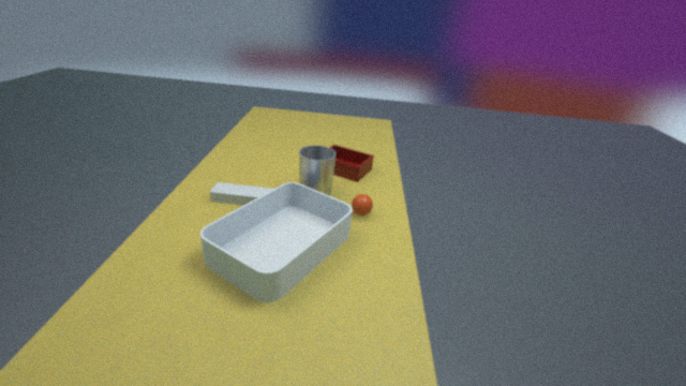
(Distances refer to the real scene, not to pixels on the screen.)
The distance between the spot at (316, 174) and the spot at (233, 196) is 221 millimeters.
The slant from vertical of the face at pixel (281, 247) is 90 degrees.
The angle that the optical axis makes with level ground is 30 degrees.
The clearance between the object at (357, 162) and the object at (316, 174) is 46 millimeters.
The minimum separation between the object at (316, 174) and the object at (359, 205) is 78 millimeters.
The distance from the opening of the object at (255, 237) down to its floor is 68 millimeters.
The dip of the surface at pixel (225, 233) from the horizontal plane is 90 degrees.
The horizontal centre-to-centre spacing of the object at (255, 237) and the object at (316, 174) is 244 millimeters.
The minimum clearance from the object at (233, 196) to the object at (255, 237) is 20 millimeters.
